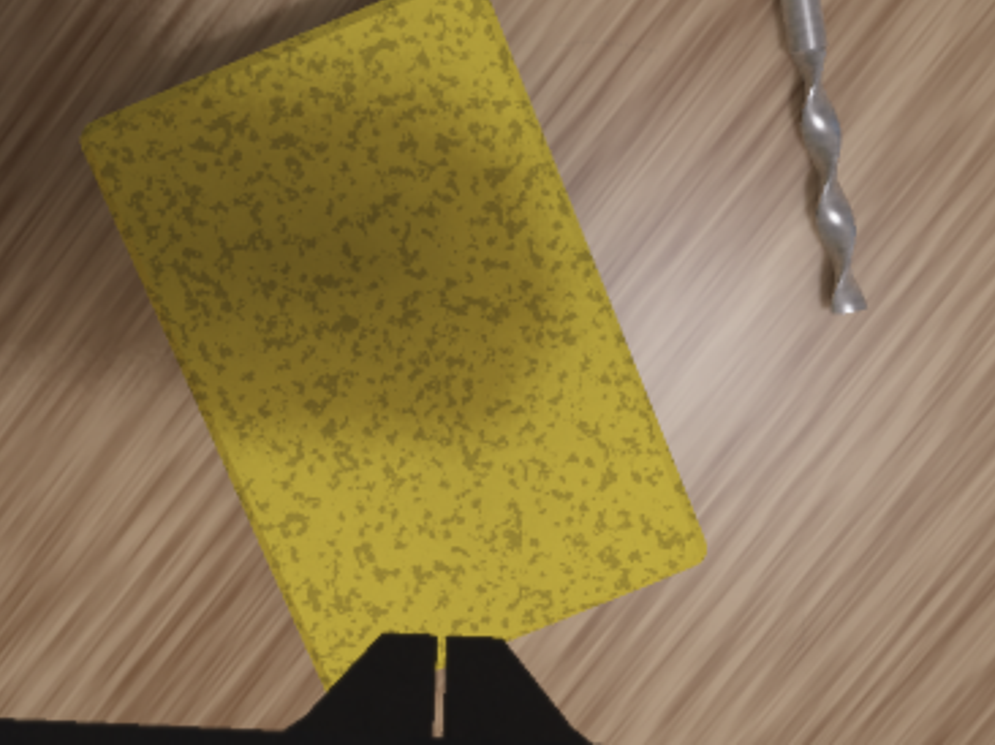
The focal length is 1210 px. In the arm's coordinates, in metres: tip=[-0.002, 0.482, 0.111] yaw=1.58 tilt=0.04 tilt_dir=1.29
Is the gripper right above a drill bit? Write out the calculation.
Drill bit: at (808, 50)
Going straight down, the gripper lands at: (432, 452)
Gap right in the picture ≈ 0.067 m
Gap up in the picture ≈ 0.073 m
Picture right, in the arm's axes = (cos(yaw), sin(yaw)) = (cos(1.58), sin(1.58)) = (-0.009, 1.000)
Picture up, in the arm's axes = (-sin(yaw), cos(yaw)) = (-1.000, -0.009)
Move = gap right × picture right + gap up × picture up = 0.067 × (-0.009, 1.000) + 0.073 × (-1.000, -0.009) = (-0.074, 0.066) m
Target = tip + move = (-0.002, 0.482) + (-0.074, 0.066) = (-0.076, 0.548) m
Length of the move = √((-0.074)² + 0.066²) = 0.099 m
Lined up (within 0.02 m)? 0.099 ≥ 0.02, so no
